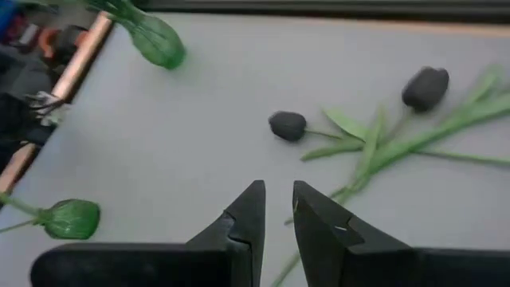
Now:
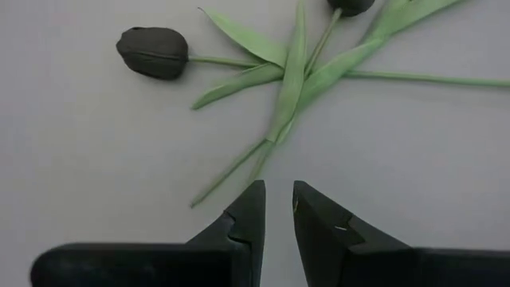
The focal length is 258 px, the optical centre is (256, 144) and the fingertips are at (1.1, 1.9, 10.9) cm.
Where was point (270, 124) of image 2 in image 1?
[351, 178]
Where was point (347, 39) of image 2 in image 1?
[420, 128]
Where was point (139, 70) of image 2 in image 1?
[275, 133]
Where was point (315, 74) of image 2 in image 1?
[385, 146]
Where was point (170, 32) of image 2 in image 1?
[297, 114]
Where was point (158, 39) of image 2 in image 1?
[290, 117]
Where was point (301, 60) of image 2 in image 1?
[376, 135]
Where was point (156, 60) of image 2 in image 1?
[286, 128]
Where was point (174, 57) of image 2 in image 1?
[297, 127]
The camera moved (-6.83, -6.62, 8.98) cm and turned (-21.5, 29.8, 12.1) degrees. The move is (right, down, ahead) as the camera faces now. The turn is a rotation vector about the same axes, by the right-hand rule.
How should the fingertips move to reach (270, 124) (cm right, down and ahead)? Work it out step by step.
Match in image 1: (351, 178)
Lens distortion: small
Without the rotation = (351, 178) rotated by (21.5, -29.8, -12.1) degrees = (207, 73)
Shift in x = 207 − 270 = -63 px
Pixels from centre = 207 − 256 = -49 px
Depth = (focal length × move right − pixels from centre × move ahead) ÷ shift = (258 × (-6.83) − (-49) × 8.98) ÷ (-63) = (-1762.14 − (-440.02)) ÷ (-63) = -1322.12 ÷ (-63) = 21.0 cm
Right of the camera = (x − centre x) × depth ÷ focal length = (270 − 256) × 21.0 ÷ 258 = 1.1 cm
Down from the camera = (y − centre y) × depth ÷ focal length = (124 − 144) × 21.0 ÷ 258 = -1.6 cm
Offset = (right, down, depth) − fingertips = (1.1, -1.6, 21.0) − (1.1, 1.9, 10.9) = (0.0, -3.5, 10.1) cm
If I closed now, would that point be between the fingertips? no
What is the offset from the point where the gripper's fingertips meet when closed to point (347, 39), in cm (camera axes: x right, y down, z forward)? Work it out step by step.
Match in image 1: (420, 128)
Lens distortion: small
Without the rotation = (420, 128) rotated by (21.5, -29.8, -12.1) degrees = (259, 14)
Shift in x = 259 − 347 = -88 px
Pixels from centre = 259 − 256 = 3 px
Depth = (focal length × move right − pixels from centre × move ahead) ÷ shift = (258 × (-6.83) − 3 × 8.98) ÷ (-88) = (-1762.14 − 26.94) ÷ (-88) = -1789.08 ÷ (-88) = 20.3 cm
Right of the camera = (x − centre x) × depth ÷ focal length = (347 − 256) × 20.3 ÷ 258 = 7.2 cm
Down from the camera = (y − centre y) × depth ÷ focal length = (39 − 144) × 20.3 ÷ 258 = -8.3 cm
Offset = (right, down, depth) − fingertips = (7.2, -8.3, 20.3) − (1.1, 1.9, 10.9) = (6.1, -10.2, 9.4) cm
If I closed now, would that point be between the fingertips? no
